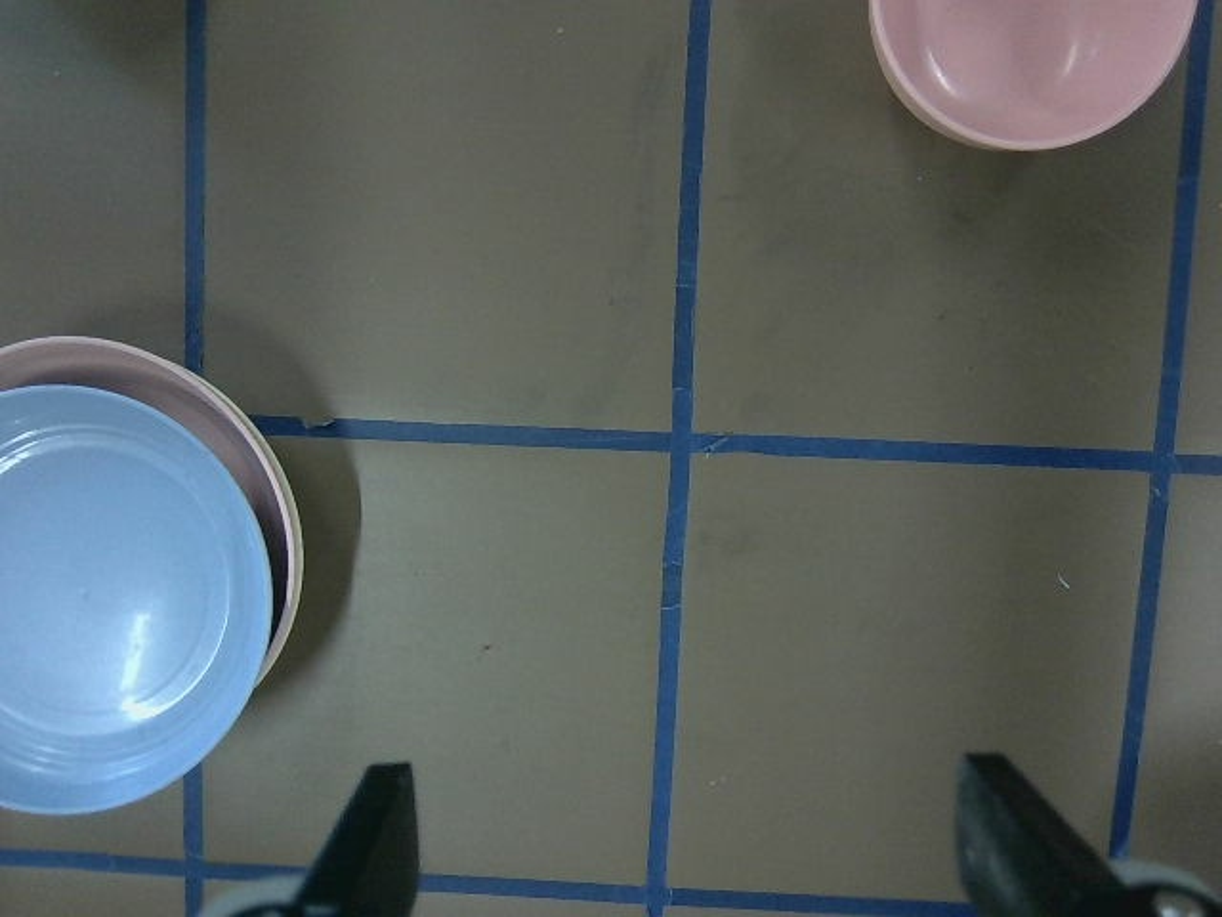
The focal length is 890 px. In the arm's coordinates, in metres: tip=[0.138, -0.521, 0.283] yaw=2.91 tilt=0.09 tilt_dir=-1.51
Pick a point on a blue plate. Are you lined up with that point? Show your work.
Blue plate: at (134, 554)
Spot straight below the gripper: (655, 555)
Error right in the image ≈ -0.266 m
Error up in the image ≈ 0.006 m
Image right, in the arm's axes = (cos(yaw), sin(yaw)) = (cos(2.91), sin(2.91)) = (-0.973, 0.230)
Image up, in the arm's axes = (-sin(yaw), cos(yaw)) = (-0.230, -0.973)
Move = error right × image right + error up × image up = -0.266 × (-0.973, 0.230) + 0.006 × (-0.230, -0.973) = (0.257, -0.067) m
Target = tip + move = (0.138, -0.521) + (0.257, -0.067) = (0.395, -0.588) m
Distance to move = √(0.257² + (-0.067)²) = 0.266 m
Lined up (within 0.02 m)? 0.266 ≥ 0.02, so no
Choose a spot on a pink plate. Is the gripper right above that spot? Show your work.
Pink plate: at (1003, 75)
Spot straight below the gripper: (655, 555)
Error right in the image ≈ 0.169 m
Error up in the image ≈ 0.226 m
Image right, in the arm's axes = (cos(yaw), sin(yaw)) = (cos(2.91), sin(2.91)) = (-0.973, 0.230)
Image up, in the arm's axes = (-sin(yaw), cos(yaw)) = (-0.230, -0.973)
Move = error right × image right + error up × image up = 0.169 × (-0.973, 0.230) + 0.226 × (-0.230, -0.973) = (-0.216, -0.181) m
Target = tip + move = (0.138, -0.521) + (-0.216, -0.181) = (-0.078, -0.702) m
Distance to move = √((-0.216)² + (-0.181)²) = 0.282 m
Lined up (within 0.02 m)? 0.282 ≥ 0.02, so no
